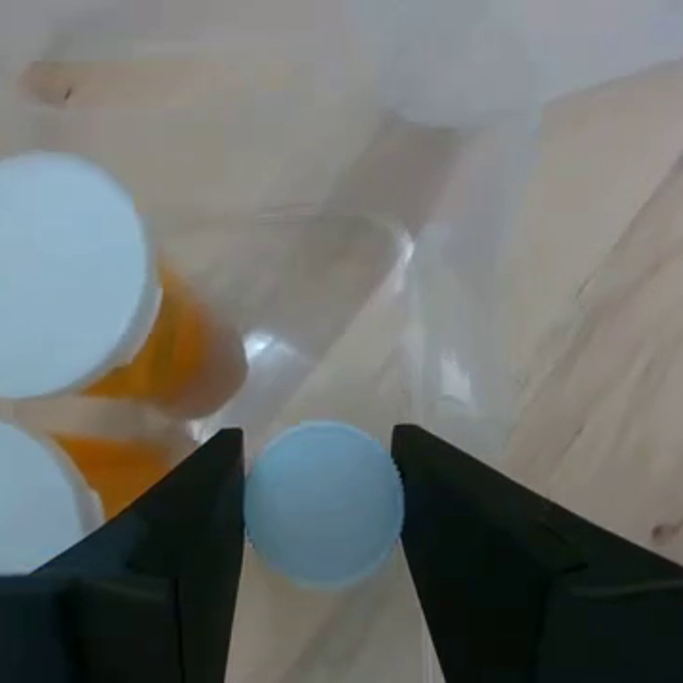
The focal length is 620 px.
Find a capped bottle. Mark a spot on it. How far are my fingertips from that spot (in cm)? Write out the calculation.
Where the fingertips would meet: pixel (317, 455), depth ≈ 11.0 cm
Capped bottle: pixel (325, 501), depth ≈ 9.8 cm
Ahead = object depth − fingertip depth = 9.8 − 11.0 = -1.2 cm
Right of the fingertips ≈ 0.0 cm
Down from the fingertips ≈ 0.5 cm
Straight-line distance = √(ahead² + right² + down²) = √((-1.2)² + 0.0² + 0.5²) = 1.3 cm
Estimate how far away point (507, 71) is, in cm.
17.9
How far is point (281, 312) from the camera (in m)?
0.176
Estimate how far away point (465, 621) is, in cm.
7.6
